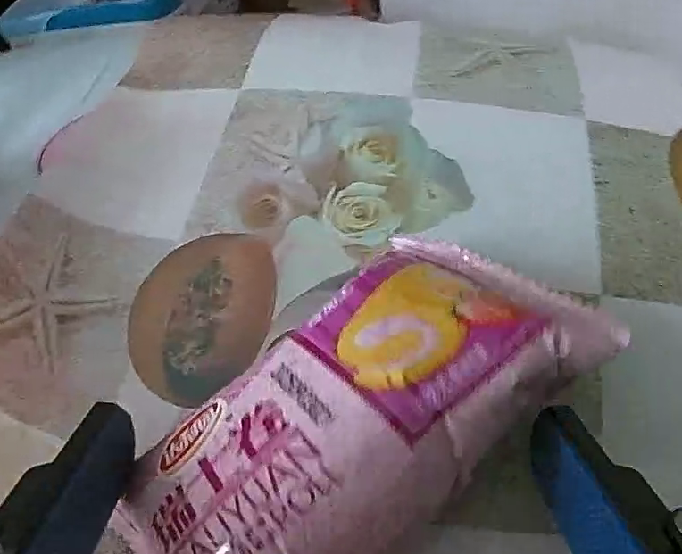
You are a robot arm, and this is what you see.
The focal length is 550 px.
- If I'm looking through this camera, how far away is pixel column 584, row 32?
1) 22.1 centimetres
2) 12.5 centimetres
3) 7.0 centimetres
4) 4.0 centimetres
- 1) 22.1 centimetres
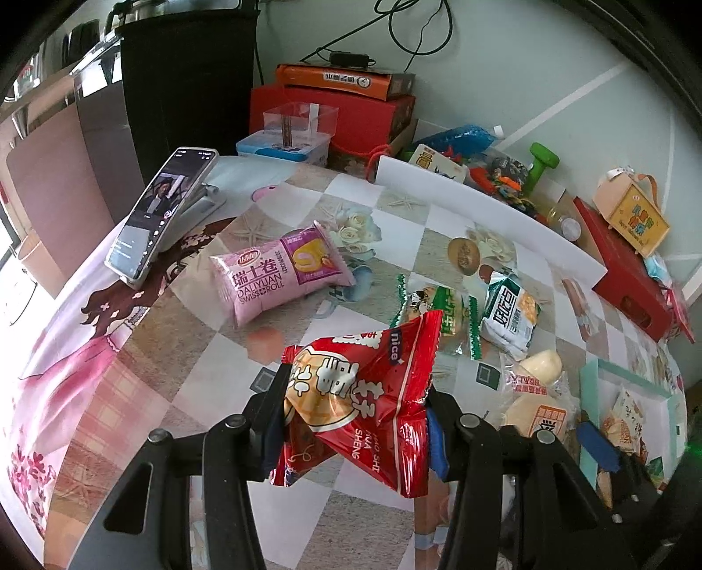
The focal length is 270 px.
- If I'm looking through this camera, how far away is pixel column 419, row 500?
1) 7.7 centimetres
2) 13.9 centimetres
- 2) 13.9 centimetres
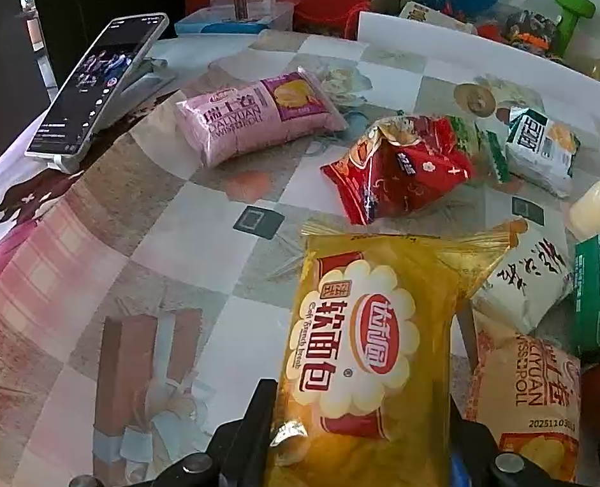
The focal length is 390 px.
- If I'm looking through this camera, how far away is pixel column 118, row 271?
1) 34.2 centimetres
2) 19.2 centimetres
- 2) 19.2 centimetres
